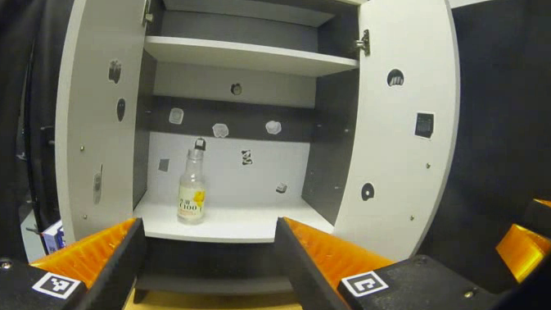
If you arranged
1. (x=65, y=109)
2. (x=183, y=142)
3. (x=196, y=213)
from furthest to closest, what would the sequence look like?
(x=183, y=142) → (x=196, y=213) → (x=65, y=109)

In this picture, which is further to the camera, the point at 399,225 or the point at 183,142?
the point at 183,142

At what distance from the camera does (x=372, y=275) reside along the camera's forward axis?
3.53 inches

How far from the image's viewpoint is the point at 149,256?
629mm

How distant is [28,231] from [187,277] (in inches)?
27.34

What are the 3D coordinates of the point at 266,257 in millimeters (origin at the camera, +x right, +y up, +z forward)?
(-9, -352, 745)

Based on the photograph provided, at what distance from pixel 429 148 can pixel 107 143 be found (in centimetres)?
45.2

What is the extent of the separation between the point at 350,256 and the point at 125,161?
39.3cm

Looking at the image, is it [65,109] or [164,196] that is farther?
[164,196]

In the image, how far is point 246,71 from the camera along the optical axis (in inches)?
27.66

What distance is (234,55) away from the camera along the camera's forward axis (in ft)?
1.683

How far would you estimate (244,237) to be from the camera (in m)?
0.545

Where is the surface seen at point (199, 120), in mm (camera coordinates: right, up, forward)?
(-208, 104, 689)

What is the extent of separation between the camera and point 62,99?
17.5 centimetres

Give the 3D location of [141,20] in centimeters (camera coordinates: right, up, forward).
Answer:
(-21.9, 25.4, 34.2)

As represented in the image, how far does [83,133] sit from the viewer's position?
0.717 feet

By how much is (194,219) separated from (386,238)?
15.51 inches

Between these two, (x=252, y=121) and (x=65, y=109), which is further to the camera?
(x=252, y=121)

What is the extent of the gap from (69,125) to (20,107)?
0.675 metres

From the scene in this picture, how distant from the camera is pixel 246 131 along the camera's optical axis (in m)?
0.733

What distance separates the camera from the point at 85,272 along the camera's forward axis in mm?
82

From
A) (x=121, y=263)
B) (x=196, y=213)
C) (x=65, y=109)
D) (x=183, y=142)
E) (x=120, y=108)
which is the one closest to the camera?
(x=121, y=263)

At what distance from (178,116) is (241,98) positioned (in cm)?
18.6
